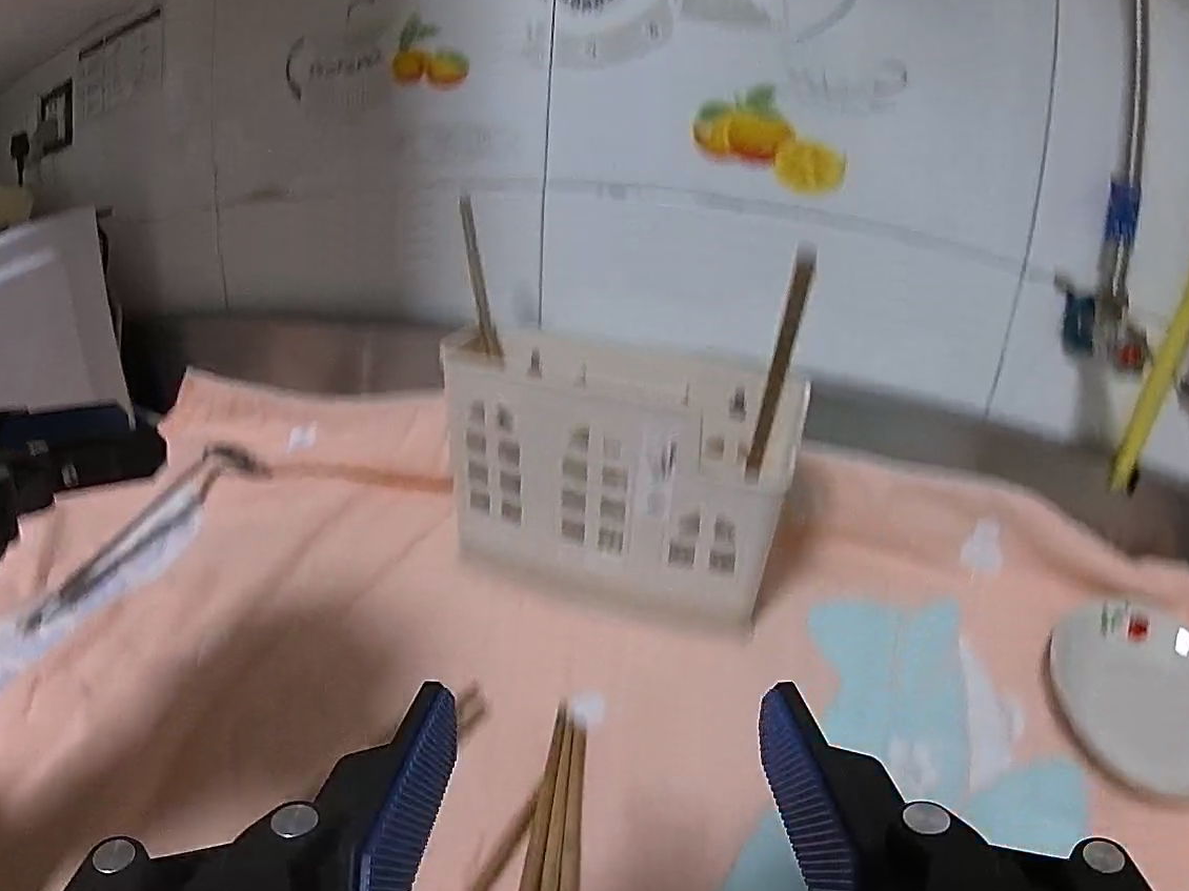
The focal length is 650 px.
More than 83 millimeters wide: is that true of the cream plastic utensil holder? Yes
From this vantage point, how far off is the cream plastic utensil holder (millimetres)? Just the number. 328
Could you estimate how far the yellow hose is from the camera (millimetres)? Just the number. 352
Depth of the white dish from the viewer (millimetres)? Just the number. 317
